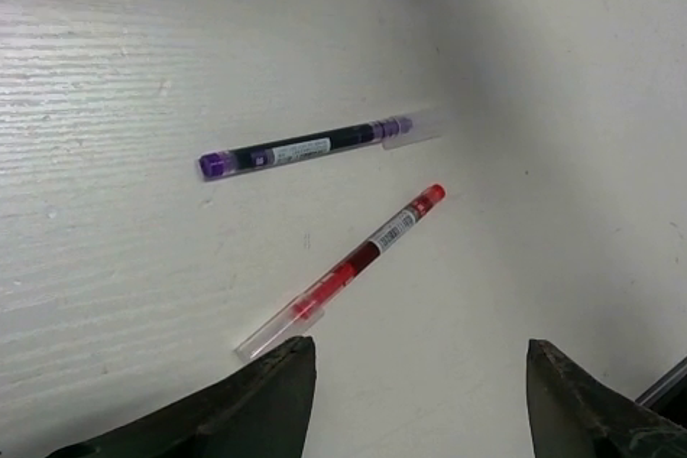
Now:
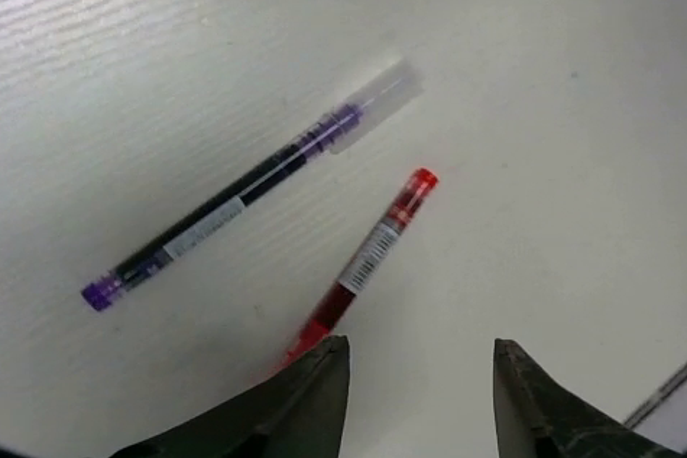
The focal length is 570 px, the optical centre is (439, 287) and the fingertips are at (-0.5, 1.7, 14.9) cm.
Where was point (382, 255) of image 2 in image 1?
[403, 230]
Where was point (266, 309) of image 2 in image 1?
[317, 238]
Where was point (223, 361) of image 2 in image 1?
[274, 267]
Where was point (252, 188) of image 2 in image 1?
[339, 138]
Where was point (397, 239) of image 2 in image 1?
[413, 223]
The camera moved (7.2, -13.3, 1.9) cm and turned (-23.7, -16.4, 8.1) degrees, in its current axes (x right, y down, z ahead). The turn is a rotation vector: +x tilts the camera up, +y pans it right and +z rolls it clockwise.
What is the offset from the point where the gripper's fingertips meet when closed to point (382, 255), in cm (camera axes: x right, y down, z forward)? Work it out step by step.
Same point in image 1: (403, 230)
Lens distortion: small
With the camera's turn undone = (403, 230) rotated by (23.7, 16.4, -8.1) degrees = (549, -46)
Shift in y = -46 - 255 = -301 px
Pixels from centre = -46 - 287 = -333 px
Depth = (focal length * move down - pixels from centre * move ahead) / shift = (570 * (-13.3) - (-333) * 1.9) / (-301) = (-7581 - (-632.7)) / (-301) = -6948.3 / (-301) = 23.1 cm
Right of the camera = (x - centre x) * depth / focal length = (382 - 439) * 23.1 / 570 = -2.3 cm
Down from the camera = (y - centre y) * depth / focal length = (255 - 287) * 23.1 / 570 = -1.3 cm
From the fingertips = (right, down, depth) - fingertips = (-2.3, -1.3, 23.1) - (-0.5, 1.7, 14.9) = (-1.8, -3.0, 8.2) cm
Between the fingers? no
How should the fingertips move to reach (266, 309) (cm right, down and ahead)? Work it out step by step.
Same point in image 1: (317, 238)
Lens distortion: small
With the camera's turn undone = (317, 238) rotated by (23.7, 16.4, -8.1) degrees = (455, -12)
Shift in y = -12 - 309 = -321 px
Pixels from centre = -12 - 287 = -299 px
Depth = (focal length * move down - pixels from centre * move ahead) / shift = (570 * (-13.3) - (-299) * 1.9) / (-321) = (-7581 - (-568.1)) / (-321) = -7012.9 / (-321) = 21.8 cm
Right of the camera = (x - centre x) * depth / focal length = (266 - 439) * 21.8 / 570 = -6.6 cm
Down from the camera = (y - centre y) * depth / focal length = (309 - 287) * 21.8 / 570 = 0.8 cm
From the fingertips = (right, down, depth) - fingertips = (-6.6, 0.8, 21.8) - (-0.5, 1.7, 14.9) = (-6.1, -0.9, 6.9) cm
Between the fingers? no
